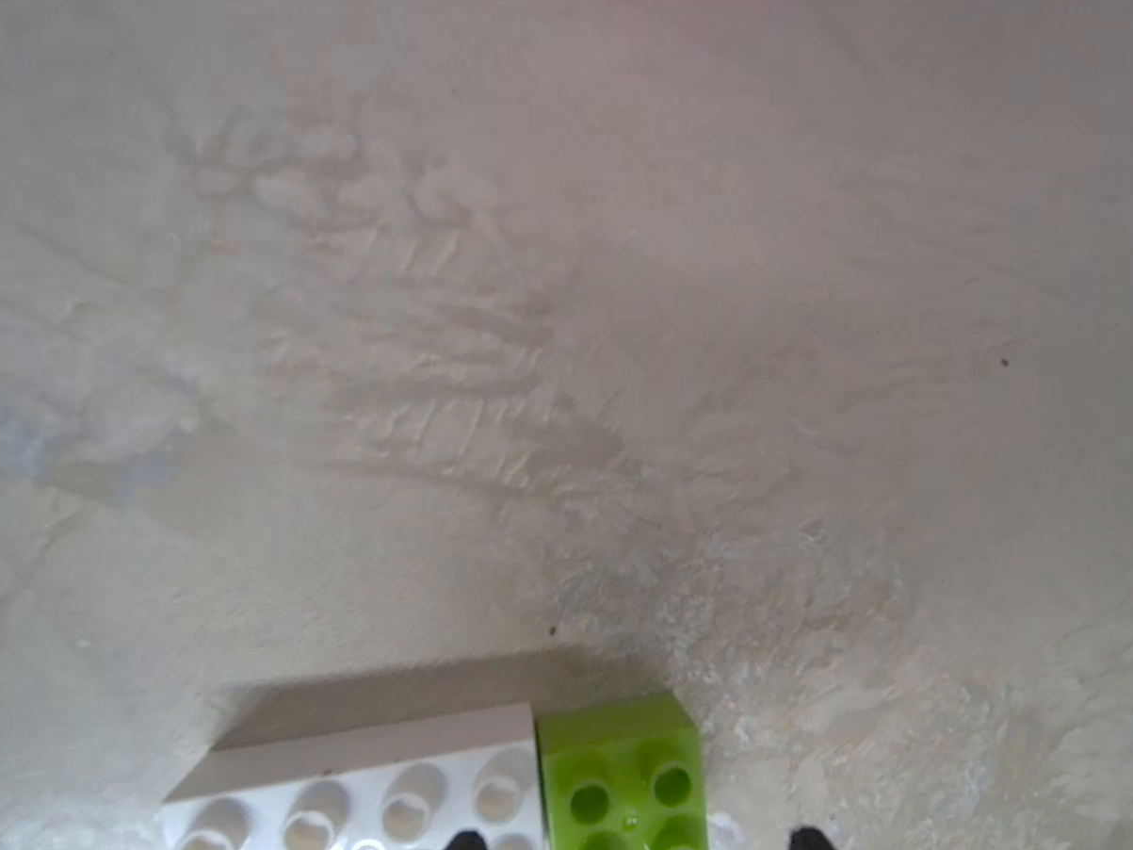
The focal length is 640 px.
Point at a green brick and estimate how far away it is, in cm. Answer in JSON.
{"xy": [621, 767], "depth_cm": 12.5}
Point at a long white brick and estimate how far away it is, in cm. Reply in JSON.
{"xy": [331, 836], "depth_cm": 11.3}
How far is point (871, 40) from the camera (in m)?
0.147
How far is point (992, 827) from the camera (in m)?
0.175
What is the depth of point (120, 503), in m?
0.121
